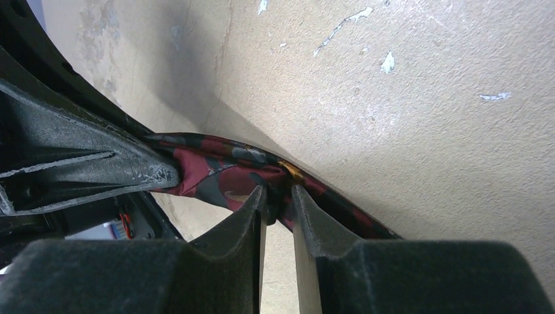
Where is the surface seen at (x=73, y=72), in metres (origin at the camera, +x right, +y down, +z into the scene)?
(-0.116, -0.050, 0.156)

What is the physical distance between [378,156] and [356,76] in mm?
34

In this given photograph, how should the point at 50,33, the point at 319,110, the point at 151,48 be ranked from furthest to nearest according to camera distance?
1. the point at 50,33
2. the point at 151,48
3. the point at 319,110

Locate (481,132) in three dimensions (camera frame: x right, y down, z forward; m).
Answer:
(0.066, -0.010, 0.093)

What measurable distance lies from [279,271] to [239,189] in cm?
7.3

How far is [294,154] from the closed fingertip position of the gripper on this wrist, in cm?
2.1

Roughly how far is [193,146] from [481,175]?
136mm

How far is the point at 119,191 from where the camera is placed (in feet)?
0.508

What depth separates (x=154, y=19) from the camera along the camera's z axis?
0.207 metres

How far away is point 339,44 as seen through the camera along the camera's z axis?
0.118m

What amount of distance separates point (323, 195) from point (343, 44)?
0.069 meters

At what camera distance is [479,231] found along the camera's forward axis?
4.00 inches

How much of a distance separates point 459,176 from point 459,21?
52 millimetres

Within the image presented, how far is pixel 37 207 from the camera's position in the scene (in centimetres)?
14.3

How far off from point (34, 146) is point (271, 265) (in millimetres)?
150

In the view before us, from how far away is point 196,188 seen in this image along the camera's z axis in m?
0.157

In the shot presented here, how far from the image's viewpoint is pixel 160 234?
300 millimetres

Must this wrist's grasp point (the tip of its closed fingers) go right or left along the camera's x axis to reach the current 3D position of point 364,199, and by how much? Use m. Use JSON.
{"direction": "right", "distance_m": 0.039}

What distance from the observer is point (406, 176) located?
11.4cm

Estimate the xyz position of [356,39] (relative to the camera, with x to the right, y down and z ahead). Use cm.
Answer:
(2.9, -4.9, 11.3)

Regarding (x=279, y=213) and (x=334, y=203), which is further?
(x=279, y=213)

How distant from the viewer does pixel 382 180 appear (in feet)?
0.399

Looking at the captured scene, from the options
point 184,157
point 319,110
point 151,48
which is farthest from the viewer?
point 151,48

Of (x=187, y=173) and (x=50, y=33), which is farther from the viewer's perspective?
(x=50, y=33)

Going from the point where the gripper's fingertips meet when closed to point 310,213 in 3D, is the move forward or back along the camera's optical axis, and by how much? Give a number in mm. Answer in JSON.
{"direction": "back", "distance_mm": 47}

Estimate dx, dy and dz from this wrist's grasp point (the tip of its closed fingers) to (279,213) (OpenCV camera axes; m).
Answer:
(0.000, 0.013, 0.007)

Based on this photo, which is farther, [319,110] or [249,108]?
[249,108]
